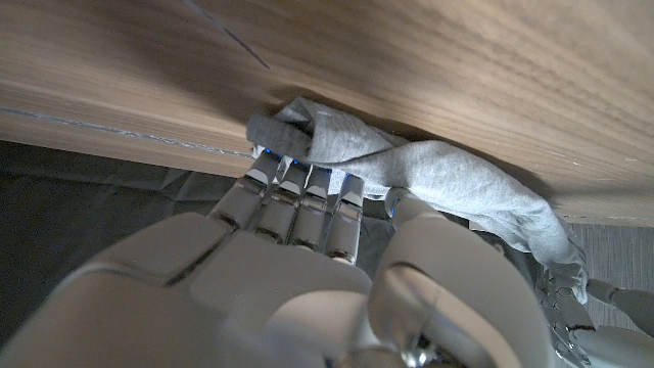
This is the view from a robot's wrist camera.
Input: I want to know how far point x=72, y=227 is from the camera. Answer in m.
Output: About 0.409 meters.
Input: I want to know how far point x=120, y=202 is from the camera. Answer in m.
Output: About 0.439 meters.
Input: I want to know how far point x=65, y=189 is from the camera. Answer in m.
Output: About 0.415 meters.
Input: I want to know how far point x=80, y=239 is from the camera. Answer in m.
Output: About 0.411 meters.
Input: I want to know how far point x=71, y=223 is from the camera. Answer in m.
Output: About 0.410 meters.
